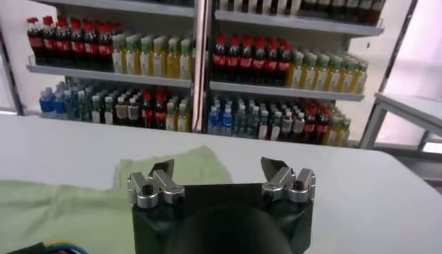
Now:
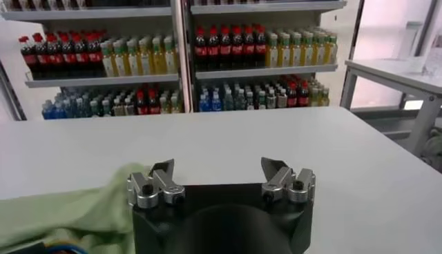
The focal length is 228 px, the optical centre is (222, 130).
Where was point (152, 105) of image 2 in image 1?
[158, 110]
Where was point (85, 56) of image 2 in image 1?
[94, 47]
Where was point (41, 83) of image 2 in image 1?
[43, 69]
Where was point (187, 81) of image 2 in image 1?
[199, 89]
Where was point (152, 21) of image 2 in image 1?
[172, 20]
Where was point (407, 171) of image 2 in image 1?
out of view
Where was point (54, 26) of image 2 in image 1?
[68, 11]
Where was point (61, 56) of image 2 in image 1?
[69, 43]
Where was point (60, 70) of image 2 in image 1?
[66, 58]
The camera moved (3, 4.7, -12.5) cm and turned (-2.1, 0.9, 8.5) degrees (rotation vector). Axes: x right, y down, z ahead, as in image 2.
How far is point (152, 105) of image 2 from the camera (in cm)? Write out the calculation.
In image 1: (158, 110)
Lens distortion: small
Without the rotation = (158, 110) rotated by (2.1, -0.9, -8.5) degrees = (151, 112)
Shift in y = 112 − 105 = 7 px, too small to triangulate
Estimated depth ≈ 144.5 cm
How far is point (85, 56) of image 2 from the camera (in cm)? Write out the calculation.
In image 1: (94, 47)
Lens distortion: small
Without the rotation = (94, 47) rotated by (2.1, -0.9, -8.5) degrees = (76, 57)
Shift in x = 76 − 85 = -9 px, too small to triangulate
Estimated depth ≈ 130.5 cm
